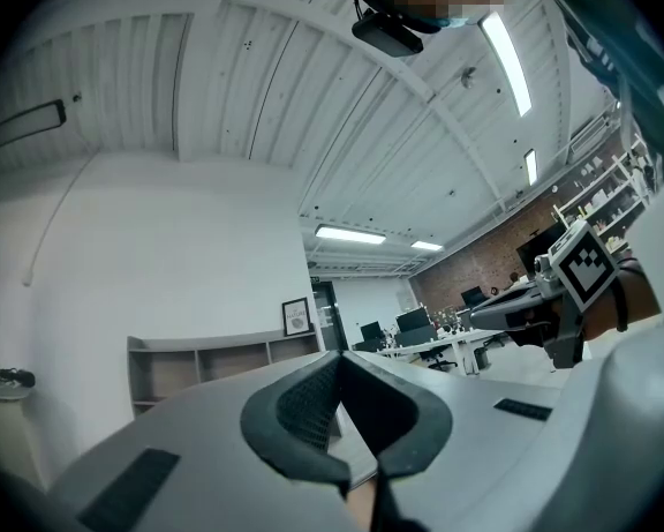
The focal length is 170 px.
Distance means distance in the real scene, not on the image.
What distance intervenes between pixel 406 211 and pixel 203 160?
3052 mm

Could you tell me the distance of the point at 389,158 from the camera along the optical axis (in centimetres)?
188.2

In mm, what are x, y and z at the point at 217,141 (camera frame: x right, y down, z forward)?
(-1025, -1108, 1192)

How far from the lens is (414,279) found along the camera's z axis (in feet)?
18.566

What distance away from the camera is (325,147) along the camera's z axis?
1.597 m

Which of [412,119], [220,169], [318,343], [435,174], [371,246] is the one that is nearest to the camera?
[318,343]

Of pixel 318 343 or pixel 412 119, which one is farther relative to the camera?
pixel 412 119

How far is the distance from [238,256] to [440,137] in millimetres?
2566

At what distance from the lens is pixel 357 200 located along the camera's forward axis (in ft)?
8.006

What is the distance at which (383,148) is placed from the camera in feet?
5.693

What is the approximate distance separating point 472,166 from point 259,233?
10.694 ft

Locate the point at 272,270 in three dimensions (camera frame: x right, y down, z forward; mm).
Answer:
(-377, 29, 1074)

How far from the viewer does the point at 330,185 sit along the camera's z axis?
2.085 m

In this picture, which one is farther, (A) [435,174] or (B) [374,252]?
(B) [374,252]

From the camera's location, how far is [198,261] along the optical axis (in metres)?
0.860

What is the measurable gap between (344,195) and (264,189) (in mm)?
1241

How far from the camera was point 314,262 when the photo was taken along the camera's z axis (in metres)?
3.071

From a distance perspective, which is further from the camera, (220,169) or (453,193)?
(453,193)

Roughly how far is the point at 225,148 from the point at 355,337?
4.427 m

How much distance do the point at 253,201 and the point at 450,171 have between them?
2.807 meters

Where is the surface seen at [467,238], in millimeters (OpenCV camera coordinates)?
(3909, -809, 4223)

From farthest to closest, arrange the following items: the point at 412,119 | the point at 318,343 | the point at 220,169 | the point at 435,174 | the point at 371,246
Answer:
1. the point at 371,246
2. the point at 435,174
3. the point at 412,119
4. the point at 220,169
5. the point at 318,343

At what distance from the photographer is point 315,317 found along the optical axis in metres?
1.053
